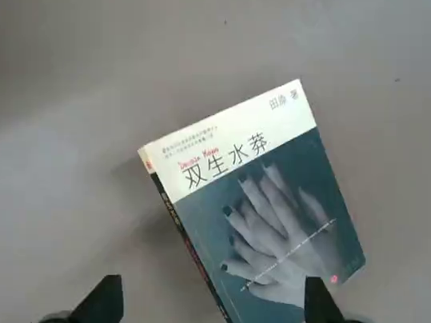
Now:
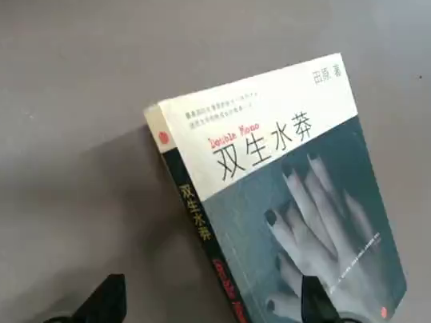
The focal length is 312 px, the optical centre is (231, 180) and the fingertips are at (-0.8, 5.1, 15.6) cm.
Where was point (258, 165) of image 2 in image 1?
[218, 176]
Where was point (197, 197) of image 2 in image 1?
[170, 201]
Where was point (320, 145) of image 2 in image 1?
[275, 155]
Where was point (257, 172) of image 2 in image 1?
[217, 180]
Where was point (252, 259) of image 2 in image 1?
[210, 237]
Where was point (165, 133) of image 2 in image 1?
[149, 163]
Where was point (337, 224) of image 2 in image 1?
[289, 212]
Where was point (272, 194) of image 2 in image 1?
[228, 195]
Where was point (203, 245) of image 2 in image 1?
[178, 228]
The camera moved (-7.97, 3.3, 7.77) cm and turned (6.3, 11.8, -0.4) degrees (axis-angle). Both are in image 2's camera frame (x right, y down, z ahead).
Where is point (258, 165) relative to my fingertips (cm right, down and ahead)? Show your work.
In image 1: (218, 176)
Lens distortion: small
With the camera's turn undone = (218, 176) rotated by (-6.3, -11.8, 0.4) degrees = (152, 211)
Shift in x = 152 - 258 = -106 px
Pixels from centre = 152 - 231 = -79 px
Depth = (focal length * move right - pixels from centre * move ahead) / shift = (312 * (-7.97) - (-79) * 7.77) / (-106) = (-2486.64 - (-613.83)) / (-106) = -1872.81 / (-106) = 17.7 cm
Right of the camera = (x - centre x) * depth / focal length = (258 - 231) * 17.7 / 312 = 1.5 cm
Down from the camera = (y - centre y) * depth / focal length = (165 - 180) * 17.7 / 312 = -0.9 cm
Offset = (right, down, depth) - fingertips = (1.5, -0.9, 17.7) - (-0.8, 5.1, 15.6) = (2.3, -6.0, 2.1) cm
Is that point where the fingertips would close? no
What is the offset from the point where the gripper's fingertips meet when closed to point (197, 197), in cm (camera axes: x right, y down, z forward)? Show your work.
In image 1: (170, 201)
Lens distortion: small
With the camera's turn undone = (170, 201) rotated by (-6.3, -11.8, 0.4) degrees = (98, 238)
Shift in x = 98 - 197 = -99 px
Pixels from centre = 98 - 231 = -133 px
Depth = (focal length * move right - pixels from centre * move ahead) / shift = (312 * (-7.97) - (-133) * 7.77) / (-99) = (-2486.64 - (-1033.41)) / (-99) = -1453.23 / (-99) = 14.7 cm
Right of the camera = (x - centre x) * depth / focal length = (197 - 231) * 14.7 / 312 = -1.6 cm
Down from the camera = (y - centre y) * depth / focal length = (197 - 180) * 14.7 / 312 = 0.8 cm
Offset = (right, down, depth) - fingertips = (-1.6, 0.8, 14.7) - (-0.8, 5.1, 15.6) = (-0.8, -4.3, -0.9) cm
Is that point where the fingertips would close? no
